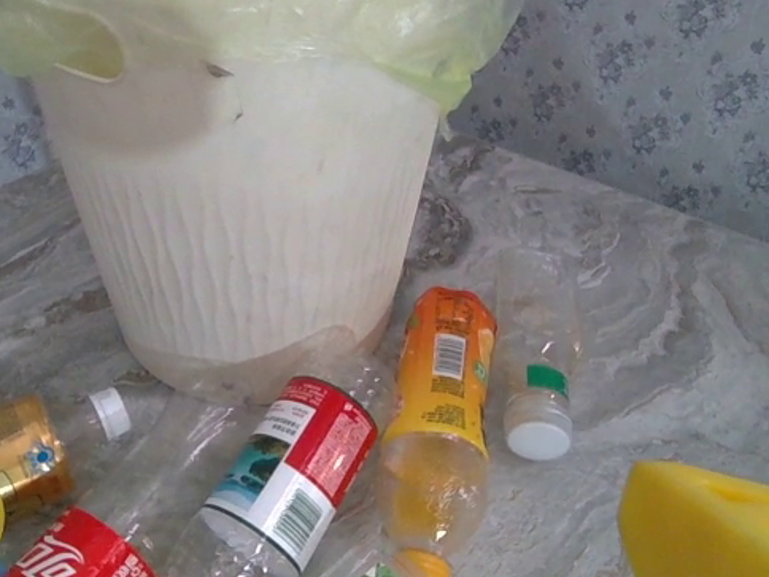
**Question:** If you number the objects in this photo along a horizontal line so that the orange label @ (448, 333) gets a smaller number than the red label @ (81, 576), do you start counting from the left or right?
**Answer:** right

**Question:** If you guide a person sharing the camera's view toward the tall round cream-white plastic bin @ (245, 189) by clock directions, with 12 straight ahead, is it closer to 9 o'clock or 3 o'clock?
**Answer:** 9 o'clock

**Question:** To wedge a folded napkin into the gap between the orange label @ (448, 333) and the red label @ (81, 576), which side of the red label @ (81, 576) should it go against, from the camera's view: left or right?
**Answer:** right

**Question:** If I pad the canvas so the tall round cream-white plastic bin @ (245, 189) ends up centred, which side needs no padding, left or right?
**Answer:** right

